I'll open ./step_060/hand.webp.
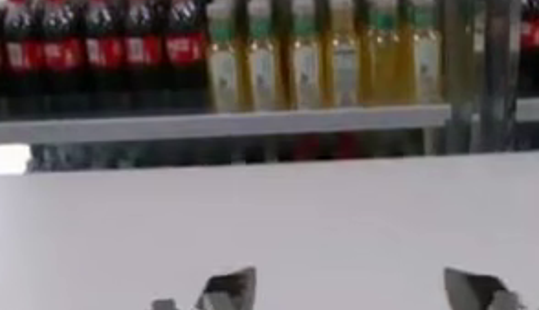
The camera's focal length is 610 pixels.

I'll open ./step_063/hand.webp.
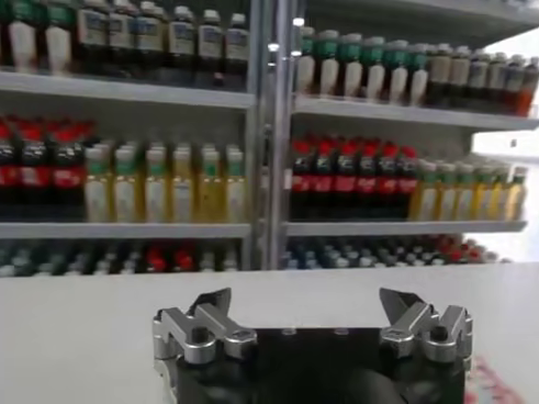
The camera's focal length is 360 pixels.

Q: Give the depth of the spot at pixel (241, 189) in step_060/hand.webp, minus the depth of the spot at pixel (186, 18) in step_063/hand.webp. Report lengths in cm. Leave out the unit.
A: -38.1
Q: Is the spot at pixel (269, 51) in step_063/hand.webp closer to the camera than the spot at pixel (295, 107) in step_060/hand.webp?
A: yes
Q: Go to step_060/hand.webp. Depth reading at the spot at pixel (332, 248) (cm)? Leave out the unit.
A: 44.8
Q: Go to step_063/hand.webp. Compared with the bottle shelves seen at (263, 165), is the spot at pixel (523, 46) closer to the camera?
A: no
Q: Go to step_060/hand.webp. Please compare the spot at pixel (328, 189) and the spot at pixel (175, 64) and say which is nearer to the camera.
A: spot at pixel (328, 189)
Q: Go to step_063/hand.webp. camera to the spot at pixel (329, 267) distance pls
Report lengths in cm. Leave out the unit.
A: 115.8
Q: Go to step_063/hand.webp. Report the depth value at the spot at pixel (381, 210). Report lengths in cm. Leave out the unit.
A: 113.1
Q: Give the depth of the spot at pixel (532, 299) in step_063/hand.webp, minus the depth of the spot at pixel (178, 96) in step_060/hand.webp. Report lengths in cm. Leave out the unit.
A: -57.7
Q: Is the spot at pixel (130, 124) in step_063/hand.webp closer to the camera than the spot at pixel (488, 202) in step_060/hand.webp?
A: no
